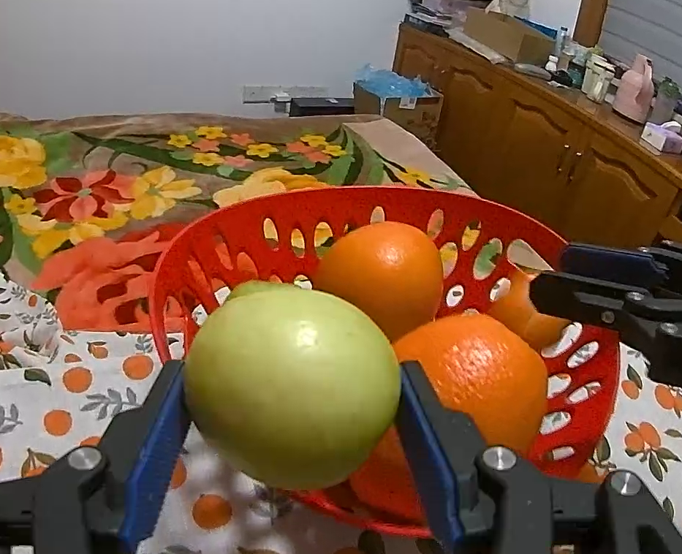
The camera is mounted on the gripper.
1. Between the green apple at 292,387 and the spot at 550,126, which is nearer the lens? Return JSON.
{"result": "green apple at 292,387"}
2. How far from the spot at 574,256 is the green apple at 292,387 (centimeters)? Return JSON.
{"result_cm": 18.5}
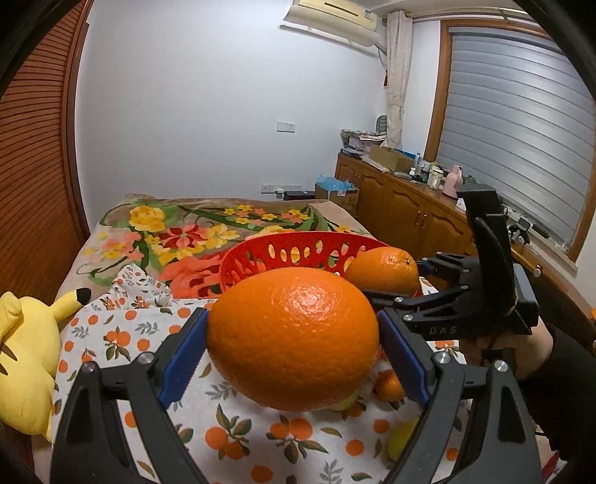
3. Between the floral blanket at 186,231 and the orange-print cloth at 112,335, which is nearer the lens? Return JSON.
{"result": "orange-print cloth"}
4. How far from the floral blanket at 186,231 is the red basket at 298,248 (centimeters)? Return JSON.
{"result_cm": 82.0}
